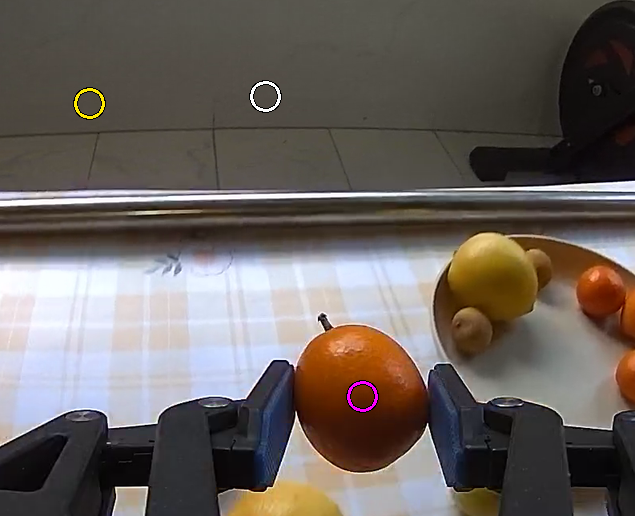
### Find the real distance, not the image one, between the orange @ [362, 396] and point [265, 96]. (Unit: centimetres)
The estimated distance from point [265, 96] to the orange @ [362, 396] is 139.2 cm.

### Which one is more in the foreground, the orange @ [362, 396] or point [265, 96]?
Of the orange @ [362, 396] and point [265, 96], the shallower in depth is the orange @ [362, 396].

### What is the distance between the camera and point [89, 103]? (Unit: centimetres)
From where the picture was taken, point [89, 103] is about 136.3 cm away.

